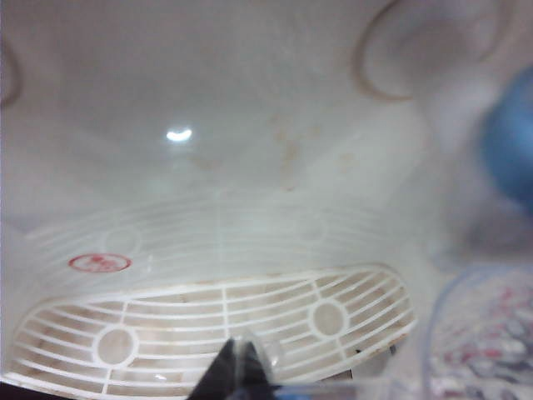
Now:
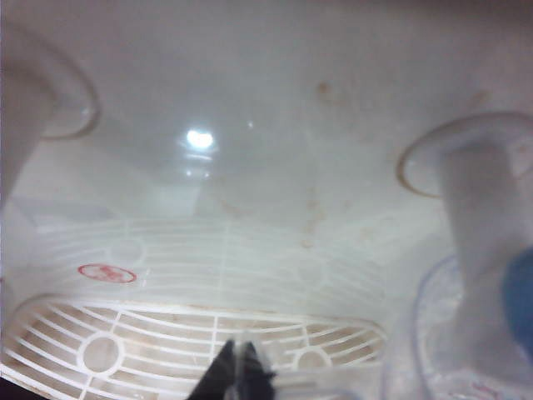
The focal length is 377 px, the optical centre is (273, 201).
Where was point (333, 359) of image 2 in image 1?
[348, 307]
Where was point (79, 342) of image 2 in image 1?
[91, 339]
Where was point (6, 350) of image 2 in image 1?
[22, 361]
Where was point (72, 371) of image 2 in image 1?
[90, 368]
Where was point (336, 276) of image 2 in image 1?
[330, 218]
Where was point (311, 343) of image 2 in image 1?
[323, 296]
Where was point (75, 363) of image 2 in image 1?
[91, 360]
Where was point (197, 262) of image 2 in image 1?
[185, 231]
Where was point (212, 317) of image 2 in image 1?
[220, 290]
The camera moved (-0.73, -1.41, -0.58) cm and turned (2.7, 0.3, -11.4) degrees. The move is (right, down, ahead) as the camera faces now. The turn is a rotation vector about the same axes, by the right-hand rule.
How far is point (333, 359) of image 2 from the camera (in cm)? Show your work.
In image 1: (348, 307)
Lens distortion: small
Corrected for the turn = (348, 307) rotated by (-2.7, -0.3, 11.4) degrees = (323, 339)
Disparity in y = 339 - 359 = -20 px
Pixels from centre = 339 - 201 = 138 px
Depth = (focal length * move down - pixels from centre * move ahead) / disparity = (377 * (-1.41) - 138 * (-0.58)) / (-20) = (-531.57 - (-80.04)) / (-20) = -451.53 / (-20) = 22.6 cm
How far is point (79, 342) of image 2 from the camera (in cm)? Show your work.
In image 1: (91, 339)
Lens distortion: small
Corrected for the turn = (91, 339) rotated by (-2.7, -0.3, 11.4) degrees = (60, 320)
Disparity in y = 320 - 342 = -22 px
Pixels from centre = 320 - 201 = 119 px
Depth = (focal length * move down - pixels from centre * move ahead) / disparity = (377 * (-1.41) - 119 * (-0.58)) / (-22) = (-531.57 - (-69.02)) / (-22) = -462.55 / (-22) = 21.0 cm
